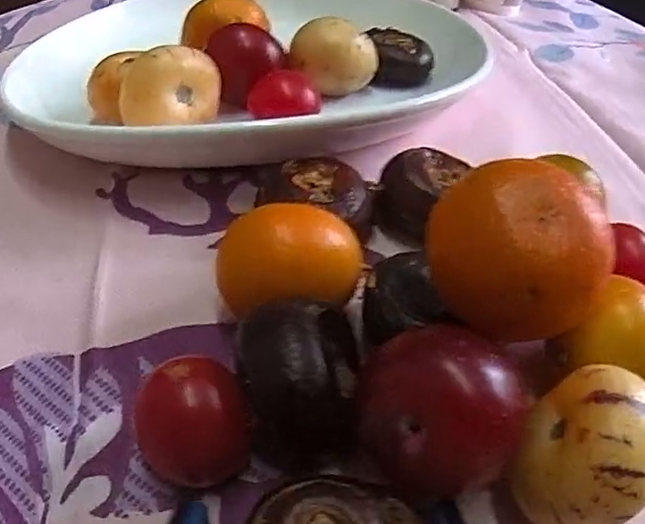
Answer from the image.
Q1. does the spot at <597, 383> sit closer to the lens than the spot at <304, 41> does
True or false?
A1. true

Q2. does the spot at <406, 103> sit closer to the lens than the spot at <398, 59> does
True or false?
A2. true

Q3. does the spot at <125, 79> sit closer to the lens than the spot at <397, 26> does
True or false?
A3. true

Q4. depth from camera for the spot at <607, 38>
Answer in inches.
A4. Looking through the camera, the spot at <607, 38> is about 15.6 inches away.

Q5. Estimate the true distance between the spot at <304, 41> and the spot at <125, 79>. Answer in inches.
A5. The Euclidean distance from the spot at <304, 41> to the spot at <125, 79> measures 3.3 inches.

